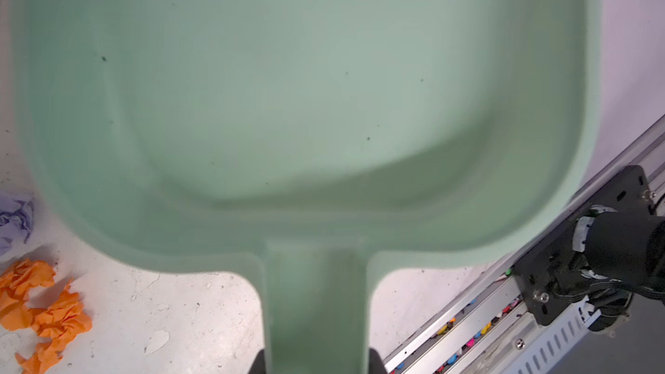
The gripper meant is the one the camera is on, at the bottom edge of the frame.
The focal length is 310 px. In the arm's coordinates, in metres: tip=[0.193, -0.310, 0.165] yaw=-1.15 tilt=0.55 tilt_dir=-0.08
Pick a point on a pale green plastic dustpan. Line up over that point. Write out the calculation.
Pale green plastic dustpan: at (306, 103)
Going straight down, the gripper lands at: (316, 372)
Error right in the image: about -0.001 m
Error up in the image: about 0.077 m
Image right, in the arm's axes = (cos(yaw), sin(yaw)) = (cos(-1.15), sin(-1.15)) = (0.408, -0.913)
Image up, in the arm's axes = (-sin(yaw), cos(yaw)) = (0.913, 0.408)
Move = error right * image right + error up * image up = -0.001 * (0.408, -0.913) + 0.077 * (0.913, 0.408) = (0.070, 0.032) m
Target = tip + move = (0.193, -0.310) + (0.070, 0.032) = (0.263, -0.278) m
Distance to move = sqrt(0.070^2 + 0.032^2) = 0.077 m
Lined up to begin with (within 0.02 m)? 0.077 >= 0.02, so no
